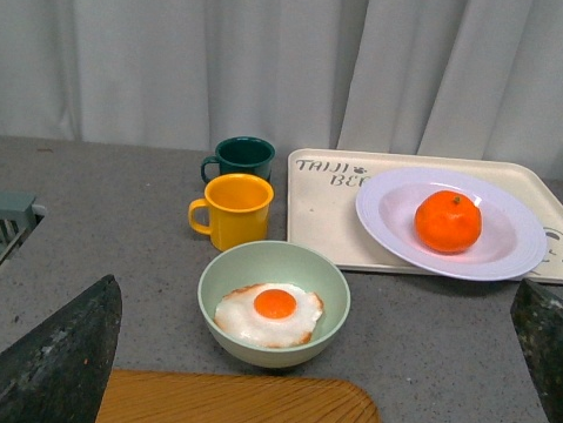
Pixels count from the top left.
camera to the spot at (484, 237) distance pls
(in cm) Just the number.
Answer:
59.2
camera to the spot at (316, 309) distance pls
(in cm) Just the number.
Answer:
44.3
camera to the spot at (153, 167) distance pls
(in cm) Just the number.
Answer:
69.2
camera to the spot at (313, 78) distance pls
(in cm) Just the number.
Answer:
66.3
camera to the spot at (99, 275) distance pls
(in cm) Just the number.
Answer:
49.4
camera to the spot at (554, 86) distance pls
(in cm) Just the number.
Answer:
65.6
